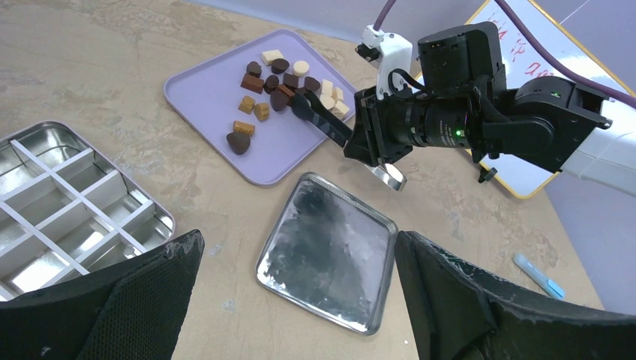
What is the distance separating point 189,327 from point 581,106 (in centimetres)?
43.8

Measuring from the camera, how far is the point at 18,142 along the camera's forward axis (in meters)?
0.316

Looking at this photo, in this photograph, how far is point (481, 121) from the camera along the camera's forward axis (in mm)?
306

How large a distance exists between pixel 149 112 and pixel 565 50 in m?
0.741

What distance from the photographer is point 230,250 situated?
408 mm

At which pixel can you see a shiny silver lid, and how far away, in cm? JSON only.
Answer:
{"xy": [326, 251], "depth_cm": 45.8}

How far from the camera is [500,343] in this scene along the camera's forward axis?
2.89 inches

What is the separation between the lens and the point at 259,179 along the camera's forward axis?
46.7 centimetres

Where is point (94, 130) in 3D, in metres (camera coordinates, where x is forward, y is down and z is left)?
(0.403, -0.067, 0.288)

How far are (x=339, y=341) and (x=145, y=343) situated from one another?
0.359 m

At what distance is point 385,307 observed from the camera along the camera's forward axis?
45.7 centimetres

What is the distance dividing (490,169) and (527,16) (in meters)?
0.298

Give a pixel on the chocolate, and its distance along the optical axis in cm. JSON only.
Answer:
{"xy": [274, 79], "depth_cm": 54.9}

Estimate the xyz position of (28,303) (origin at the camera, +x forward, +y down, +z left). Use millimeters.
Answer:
(64, 24, 59)

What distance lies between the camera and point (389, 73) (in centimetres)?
37.7

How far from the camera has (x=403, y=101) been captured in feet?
1.241

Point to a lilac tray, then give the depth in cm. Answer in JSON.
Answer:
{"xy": [202, 101], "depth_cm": 48.6}

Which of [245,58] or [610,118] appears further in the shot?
[245,58]

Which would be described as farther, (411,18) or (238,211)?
(411,18)

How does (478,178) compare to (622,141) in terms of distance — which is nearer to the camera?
(622,141)
